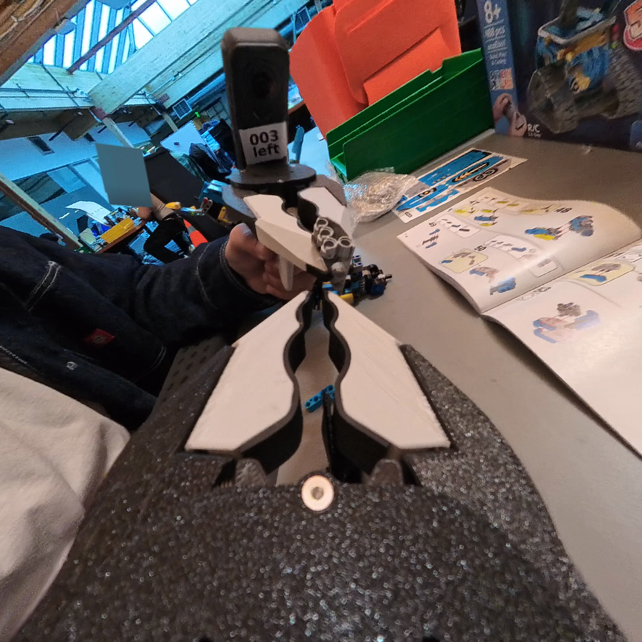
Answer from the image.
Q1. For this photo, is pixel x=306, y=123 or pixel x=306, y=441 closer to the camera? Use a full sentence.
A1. Looking at pixel x=306, y=123 and pixel x=306, y=441, what sits nearer the lens is pixel x=306, y=441.

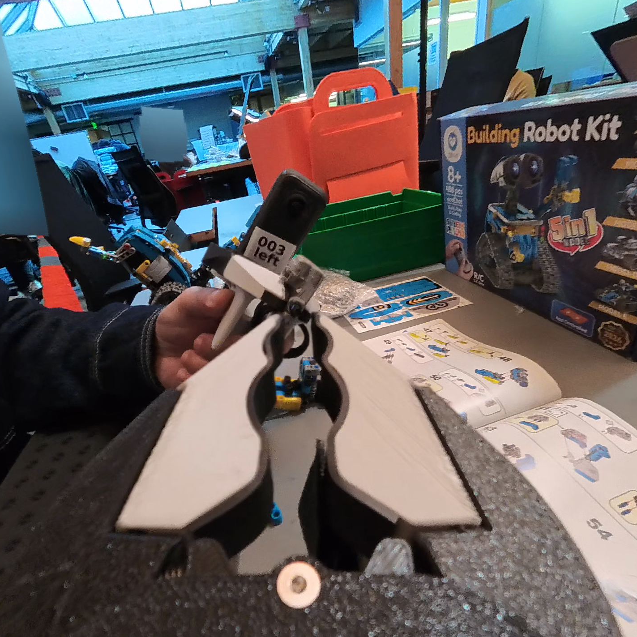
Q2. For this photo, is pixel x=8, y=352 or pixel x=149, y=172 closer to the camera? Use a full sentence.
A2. Looking at pixel x=8, y=352 and pixel x=149, y=172, what sits nearer the lens is pixel x=8, y=352.

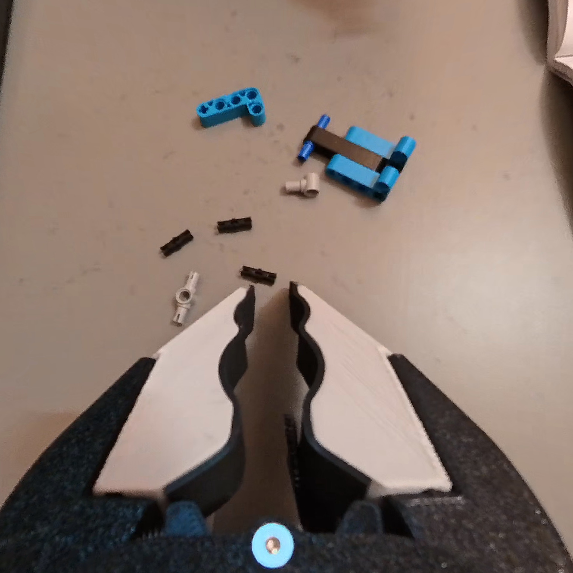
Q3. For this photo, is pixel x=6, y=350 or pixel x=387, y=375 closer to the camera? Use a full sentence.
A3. Looking at pixel x=6, y=350 and pixel x=387, y=375, what sits nearer the lens is pixel x=387, y=375.

